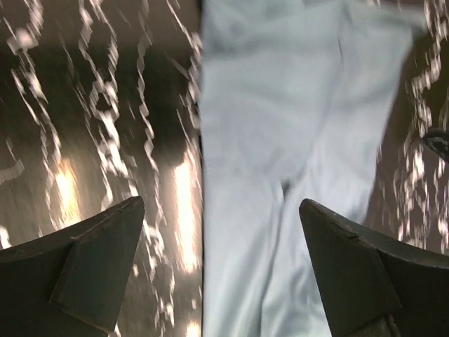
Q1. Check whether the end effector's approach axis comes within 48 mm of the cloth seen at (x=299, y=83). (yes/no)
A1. No

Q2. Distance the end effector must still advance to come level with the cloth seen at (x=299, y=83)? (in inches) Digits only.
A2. 9

